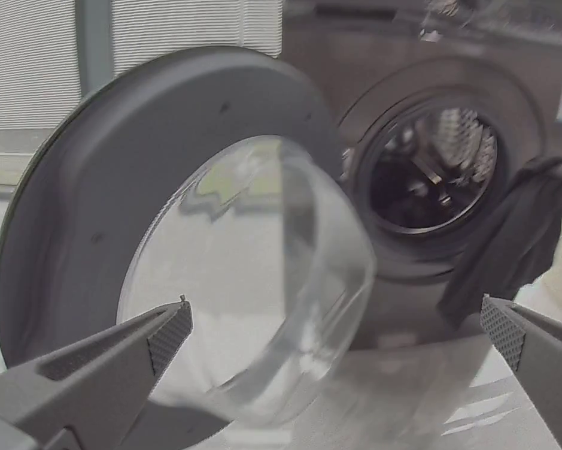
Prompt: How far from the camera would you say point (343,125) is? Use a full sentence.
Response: Judging by eye, point (343,125) is 0.460 m from the camera.

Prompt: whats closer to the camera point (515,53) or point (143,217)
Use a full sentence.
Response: Of point (515,53) and point (143,217), the one in front from the camera's view is point (143,217).

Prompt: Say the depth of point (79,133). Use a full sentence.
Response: The depth of point (79,133) is 0.160 m.

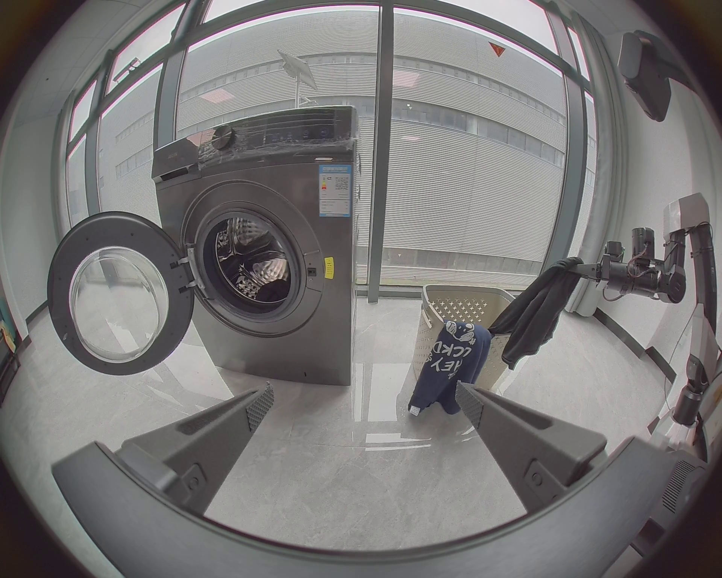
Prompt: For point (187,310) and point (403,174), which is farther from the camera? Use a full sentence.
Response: Of point (187,310) and point (403,174), the more distant from the viewpoint is point (403,174).

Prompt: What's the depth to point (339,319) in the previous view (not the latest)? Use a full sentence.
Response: The distance from the camera to point (339,319) in the previous view (not the latest) is 0.400 m.

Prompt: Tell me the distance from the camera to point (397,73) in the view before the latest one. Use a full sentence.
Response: Point (397,73) in the view before the latest one appears at a camera distance of 0.406 m.

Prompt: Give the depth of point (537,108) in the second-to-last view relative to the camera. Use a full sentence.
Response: The distance from the camera to point (537,108) in the second-to-last view is 0.405 m.

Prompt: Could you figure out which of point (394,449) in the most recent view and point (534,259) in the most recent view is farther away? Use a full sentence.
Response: For point (394,449) in the most recent view versus point (534,259) in the most recent view, the deeper object is point (534,259) in the most recent view.

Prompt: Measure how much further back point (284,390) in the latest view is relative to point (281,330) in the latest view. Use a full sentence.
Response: The front-to-back separation from point (281,330) in the latest view back to point (284,390) in the latest view is 0.090 m.

